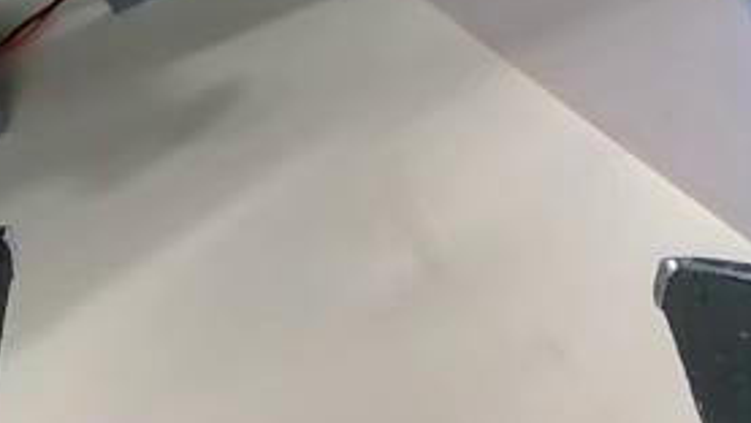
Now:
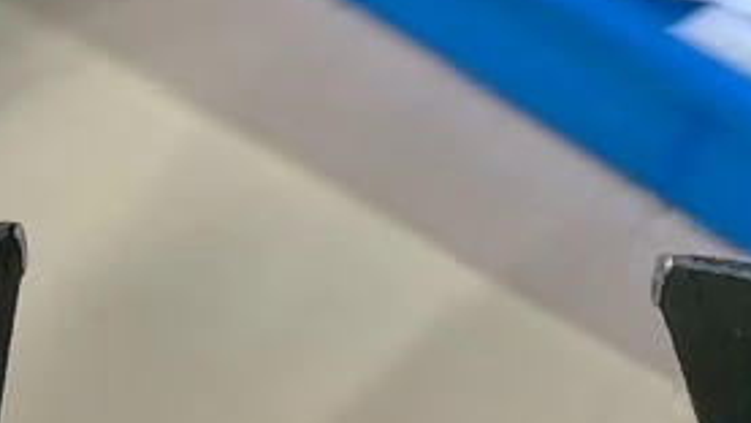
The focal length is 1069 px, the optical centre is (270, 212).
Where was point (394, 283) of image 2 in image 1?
out of view
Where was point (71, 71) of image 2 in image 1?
[517, 106]
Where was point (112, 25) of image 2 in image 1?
[562, 62]
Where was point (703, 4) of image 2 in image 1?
out of view
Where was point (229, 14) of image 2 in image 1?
[684, 61]
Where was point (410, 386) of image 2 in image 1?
out of view
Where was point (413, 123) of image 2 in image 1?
out of view
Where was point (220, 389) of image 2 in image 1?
out of view
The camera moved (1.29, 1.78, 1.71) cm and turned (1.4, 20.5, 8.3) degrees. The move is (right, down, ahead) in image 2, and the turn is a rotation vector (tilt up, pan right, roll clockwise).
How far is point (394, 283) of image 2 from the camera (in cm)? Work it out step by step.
Same point in image 1: out of view, so can't triangulate
Depth ~ 30.2 cm
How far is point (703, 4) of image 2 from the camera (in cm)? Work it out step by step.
Same point in image 1: out of view, so can't triangulate
Depth ~ 39.5 cm
